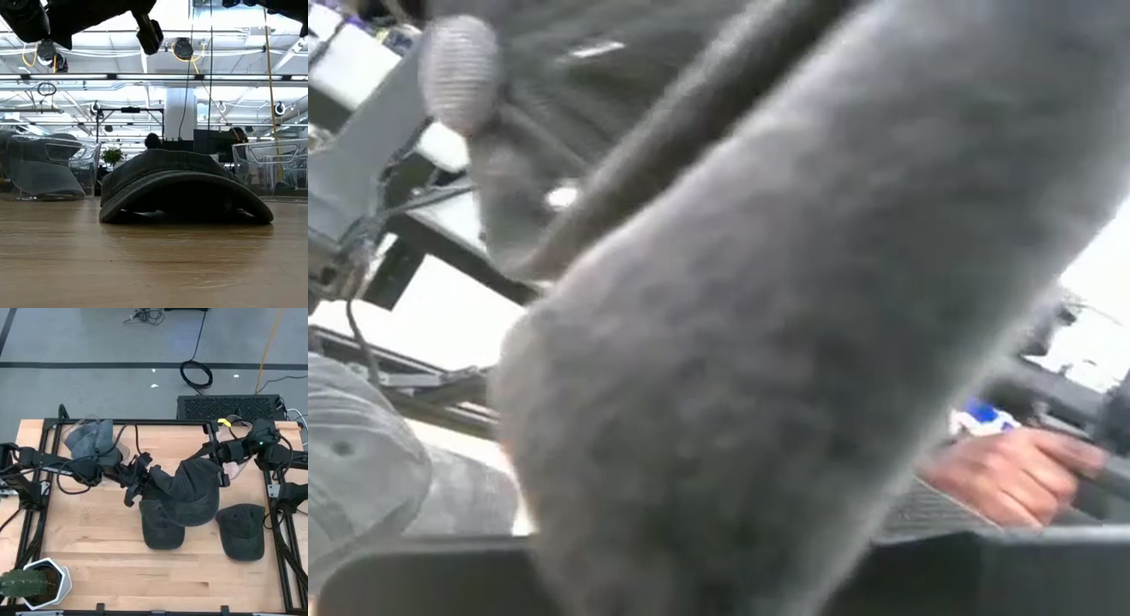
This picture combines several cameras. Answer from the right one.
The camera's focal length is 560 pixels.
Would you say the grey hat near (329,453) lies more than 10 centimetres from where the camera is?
Yes.
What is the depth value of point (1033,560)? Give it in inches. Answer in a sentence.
From the viewpoint of this photo, point (1033,560) is 1.4 inches away.
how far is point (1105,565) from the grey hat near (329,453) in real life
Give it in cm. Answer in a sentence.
The grey hat near (329,453) and point (1105,565) are 38.1 centimetres apart.
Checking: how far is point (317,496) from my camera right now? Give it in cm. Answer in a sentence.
Relative to the camera, point (317,496) sits at a depth of 29.8 centimetres.
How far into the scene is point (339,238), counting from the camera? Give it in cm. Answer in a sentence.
Along the camera's viewing axis, point (339,238) is 41.5 centimetres out.
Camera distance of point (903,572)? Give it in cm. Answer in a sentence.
From the viewpoint of this photo, point (903,572) is 4.7 centimetres away.
